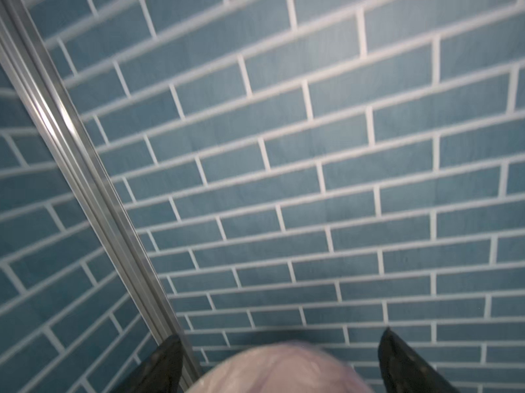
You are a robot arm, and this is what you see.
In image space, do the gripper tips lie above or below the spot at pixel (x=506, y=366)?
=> In the photo, the gripper tips are above the spot at pixel (x=506, y=366).
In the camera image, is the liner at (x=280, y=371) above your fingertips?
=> No.
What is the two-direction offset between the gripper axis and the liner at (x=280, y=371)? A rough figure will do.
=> The planar move that aligns the end effector with the liner at (x=280, y=371) is 4 mm right and 225 mm down.
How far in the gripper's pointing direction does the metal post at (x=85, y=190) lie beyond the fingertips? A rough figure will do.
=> The metal post at (x=85, y=190) lies ahead of the gripper tips, along the gripper axis, by 238 mm.
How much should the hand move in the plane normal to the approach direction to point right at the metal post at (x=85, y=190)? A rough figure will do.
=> The in-plane displacement from the gripper axis to the metal post at (x=85, y=190) amounts to 272 mm left and 23 mm down.
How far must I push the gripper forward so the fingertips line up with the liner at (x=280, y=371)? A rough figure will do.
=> In the pointing direction, the distance still to close between the jaws and the liner at (x=280, y=371) is 118 mm.
